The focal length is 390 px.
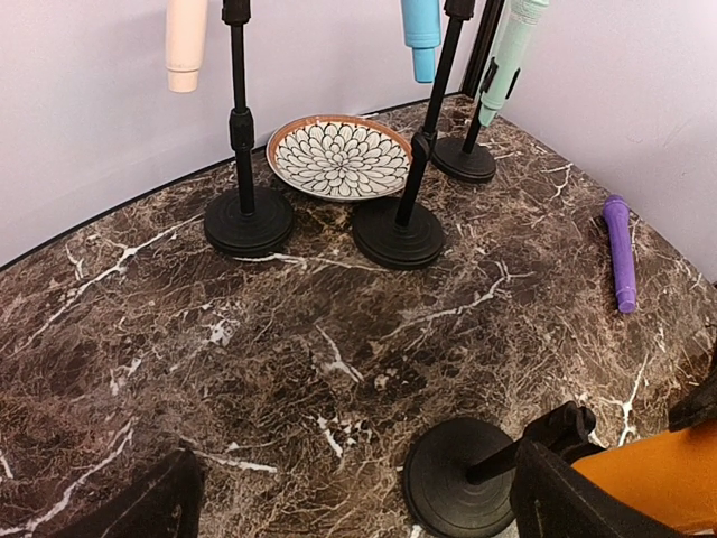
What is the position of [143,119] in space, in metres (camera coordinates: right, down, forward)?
(-0.261, -0.192, 0.415)

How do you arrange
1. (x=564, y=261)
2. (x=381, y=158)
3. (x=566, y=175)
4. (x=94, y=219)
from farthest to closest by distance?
1. (x=566, y=175)
2. (x=381, y=158)
3. (x=564, y=261)
4. (x=94, y=219)

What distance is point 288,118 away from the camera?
57.6 centimetres

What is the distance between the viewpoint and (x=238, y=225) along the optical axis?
0.420 meters

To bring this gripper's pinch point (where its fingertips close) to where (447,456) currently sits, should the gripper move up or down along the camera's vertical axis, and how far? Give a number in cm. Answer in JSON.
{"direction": "down", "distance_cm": 9.8}

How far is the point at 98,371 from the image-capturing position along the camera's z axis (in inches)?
12.04

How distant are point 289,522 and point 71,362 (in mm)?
258

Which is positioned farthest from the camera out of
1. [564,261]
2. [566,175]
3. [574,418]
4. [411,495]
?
[566,175]

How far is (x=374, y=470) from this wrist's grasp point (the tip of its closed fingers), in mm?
225

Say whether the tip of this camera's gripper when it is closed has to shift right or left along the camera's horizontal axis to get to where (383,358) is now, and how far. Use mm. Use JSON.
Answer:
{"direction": "right", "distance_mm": 30}

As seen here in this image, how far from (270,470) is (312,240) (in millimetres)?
257

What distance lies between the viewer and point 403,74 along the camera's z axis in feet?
2.201

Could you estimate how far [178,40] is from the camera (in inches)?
9.25

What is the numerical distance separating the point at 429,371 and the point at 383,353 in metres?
0.048

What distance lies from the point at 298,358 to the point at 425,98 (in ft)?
2.149

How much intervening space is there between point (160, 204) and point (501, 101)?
46.7cm

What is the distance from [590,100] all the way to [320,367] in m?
0.735

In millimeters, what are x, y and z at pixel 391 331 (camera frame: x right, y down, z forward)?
(42, 60, 377)

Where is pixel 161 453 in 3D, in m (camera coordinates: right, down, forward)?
(-0.157, 0.153, 0.272)

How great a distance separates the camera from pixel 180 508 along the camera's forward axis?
0.258 ft

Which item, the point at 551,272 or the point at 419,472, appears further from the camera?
the point at 551,272

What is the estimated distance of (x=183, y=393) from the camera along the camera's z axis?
309 mm

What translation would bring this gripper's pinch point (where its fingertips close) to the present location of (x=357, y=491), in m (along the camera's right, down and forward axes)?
(0.005, 0.124, 0.183)

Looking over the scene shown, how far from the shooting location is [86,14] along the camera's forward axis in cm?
27.6

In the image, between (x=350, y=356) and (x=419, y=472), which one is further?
(x=350, y=356)

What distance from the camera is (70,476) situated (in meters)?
0.238

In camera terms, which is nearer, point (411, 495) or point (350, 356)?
point (411, 495)
